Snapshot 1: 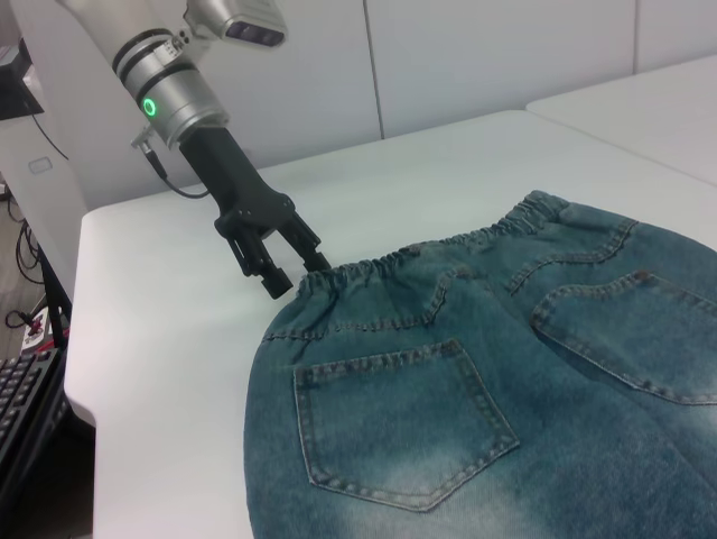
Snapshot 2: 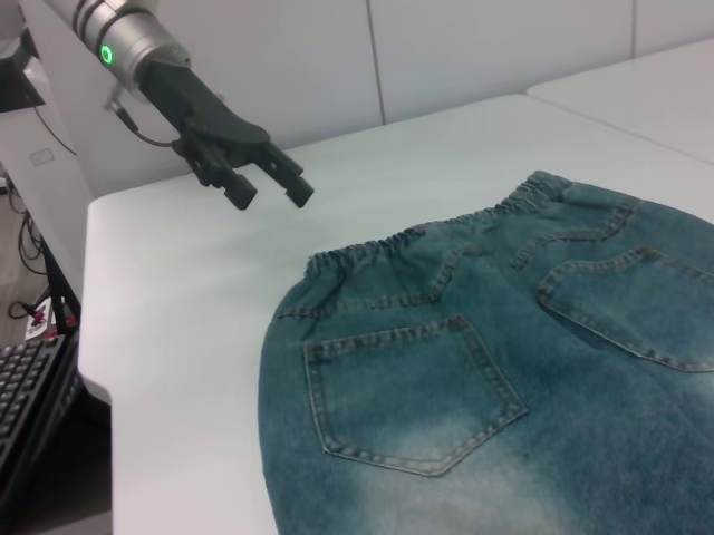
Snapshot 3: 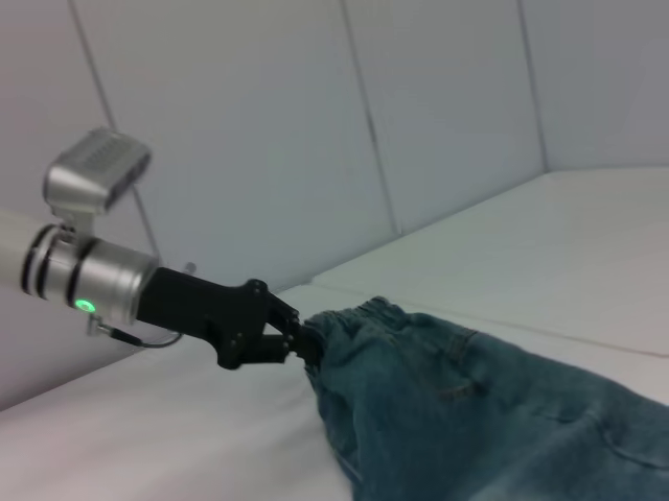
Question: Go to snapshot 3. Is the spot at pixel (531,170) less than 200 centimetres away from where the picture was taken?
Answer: yep

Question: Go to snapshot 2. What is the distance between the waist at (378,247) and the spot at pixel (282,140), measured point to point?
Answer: 36.2 centimetres

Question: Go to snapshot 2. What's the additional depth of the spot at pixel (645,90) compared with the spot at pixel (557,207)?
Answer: 25.2 centimetres

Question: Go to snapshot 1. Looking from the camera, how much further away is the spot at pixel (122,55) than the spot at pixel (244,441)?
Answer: 7.3 centimetres

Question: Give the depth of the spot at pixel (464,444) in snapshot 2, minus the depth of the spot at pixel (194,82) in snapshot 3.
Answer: -43.7 centimetres

